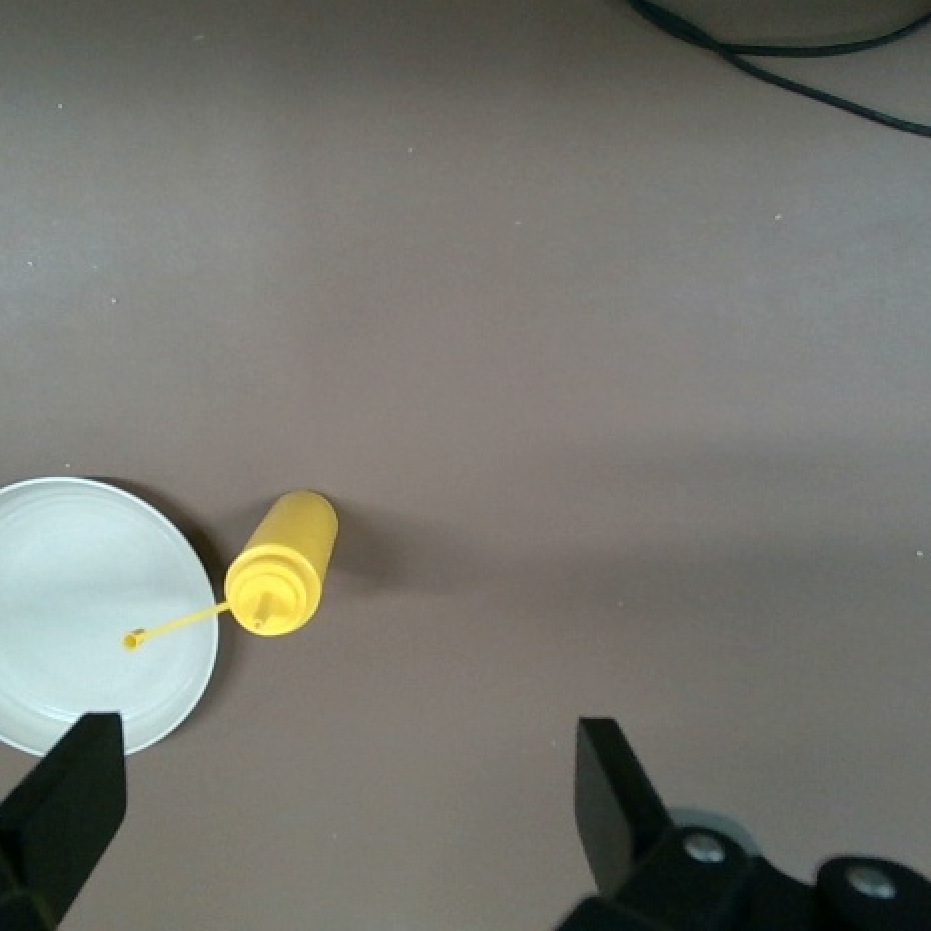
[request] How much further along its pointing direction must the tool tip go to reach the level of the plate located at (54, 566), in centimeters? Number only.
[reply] 35.6
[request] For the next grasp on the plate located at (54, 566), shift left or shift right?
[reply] left
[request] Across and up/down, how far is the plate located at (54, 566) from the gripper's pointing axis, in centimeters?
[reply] left by 22.5 and down by 5.7
